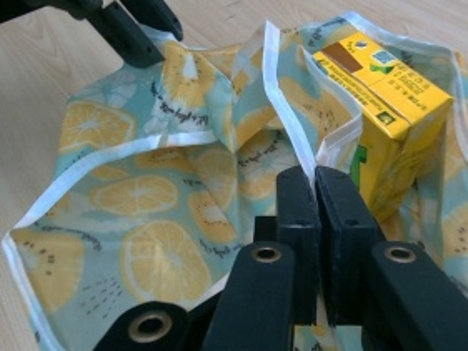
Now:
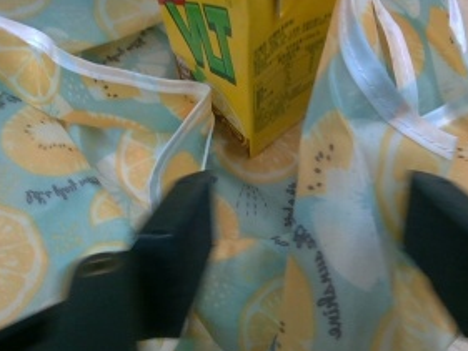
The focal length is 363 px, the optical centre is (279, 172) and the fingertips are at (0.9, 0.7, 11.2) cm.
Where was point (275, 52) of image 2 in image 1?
[391, 172]
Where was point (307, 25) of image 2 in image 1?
[413, 155]
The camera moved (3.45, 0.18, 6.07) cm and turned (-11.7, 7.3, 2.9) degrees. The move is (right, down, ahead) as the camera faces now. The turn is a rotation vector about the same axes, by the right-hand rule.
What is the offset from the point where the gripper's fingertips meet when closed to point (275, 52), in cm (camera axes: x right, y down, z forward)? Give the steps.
Same point in image 1: (391, 172)
Lens distortion: small
With the camera's turn undone = (391, 172) rotated by (11.7, -7.3, -2.9) degrees = (342, 93)
Shift in x = 342 − 275 = 67 px
Pixels from centre = 342 − 279 = 63 px
Depth = (focal length × move right − pixels from centre × move ahead) ÷ shift = (363 × 3.45 − 63 × 6.07) ÷ 67 = (1252.35 − 382.41) ÷ 67 = 869.94 ÷ 67 = 13.0 cm
Right of the camera = (x − centre x) × depth ÷ focal length = (275 − 279) × 13.0 ÷ 363 = -0.1 cm
Down from the camera = (y − centre y) × depth ÷ focal length = (52 − 172) × 13.0 ÷ 363 = -4.3 cm
From the fingertips = (right, down, depth) − fingertips = (-0.1, -4.3, 13.0) − (0.9, 0.7, 11.2) = (-1.0, -5.0, 1.8) cm
Between the fingers? no
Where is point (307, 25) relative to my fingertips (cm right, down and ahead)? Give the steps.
Same point in image 1: (413, 155)
Lens distortion: small
With the camera's turn undone = (413, 155) rotated by (11.7, -7.3, -2.9) degrees = (363, 75)
Shift in x = 363 − 307 = 56 px
Pixels from centre = 363 − 279 = 84 px
Depth = (focal length × move right − pixels from centre × move ahead) ÷ shift = (363 × 3.45 − 84 × 6.07) ÷ 56 = (1252.35 − 509.88) ÷ 56 = 742.47 ÷ 56 = 13.3 cm
Right of the camera = (x − centre x) × depth ÷ focal length = (307 − 279) × 13.3 ÷ 363 = 1.0 cm
Down from the camera = (y − centre y) × depth ÷ focal length = (25 − 172) × 13.3 ÷ 363 = -5.4 cm
From the fingertips = (right, down, depth) − fingertips = (1.0, -5.4, 13.3) − (0.9, 0.7, 11.2) = (0.1, -6.1, 2.1) cm
Between the fingers? no
